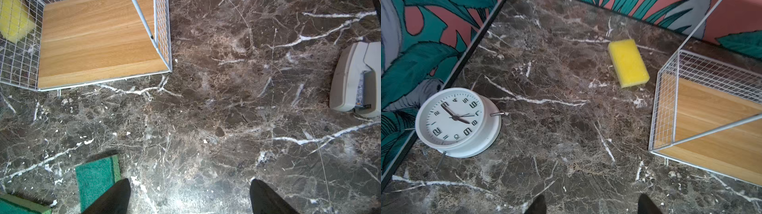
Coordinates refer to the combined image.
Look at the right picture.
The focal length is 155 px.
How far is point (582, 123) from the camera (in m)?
0.332
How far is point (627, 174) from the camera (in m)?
0.310
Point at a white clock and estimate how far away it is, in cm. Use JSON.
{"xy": [455, 122], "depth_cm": 26.1}
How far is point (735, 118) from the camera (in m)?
0.368
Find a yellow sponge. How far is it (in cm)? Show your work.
Pixel: (628, 64)
Edges: (620, 40), (636, 85)
Span in pixels = √((636 − 620)² + (85 − 40)²) = 48 px
Actual span ≈ 11.8 cm
Depth = focal length × actual span / span in pixels = 155 × 11.8 / 48 = 38.1 cm
